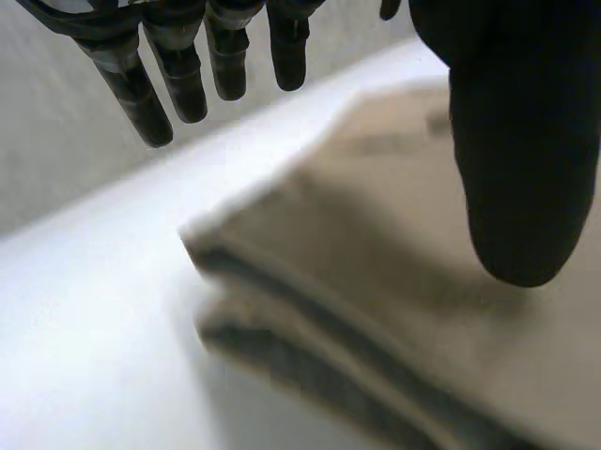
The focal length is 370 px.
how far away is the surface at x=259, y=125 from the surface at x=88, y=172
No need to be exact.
Estimated: 30 cm.
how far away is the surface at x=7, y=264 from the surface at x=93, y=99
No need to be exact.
Estimated: 29 cm.
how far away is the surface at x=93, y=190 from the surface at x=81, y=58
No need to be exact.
Estimated: 21 cm.
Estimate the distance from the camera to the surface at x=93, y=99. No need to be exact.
Around 60 cm.
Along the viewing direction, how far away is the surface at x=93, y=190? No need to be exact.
59 cm from the camera.
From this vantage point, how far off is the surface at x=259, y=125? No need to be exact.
Estimated at 64 cm.
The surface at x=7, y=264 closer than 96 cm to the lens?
yes
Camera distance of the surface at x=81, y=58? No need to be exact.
About 57 cm.
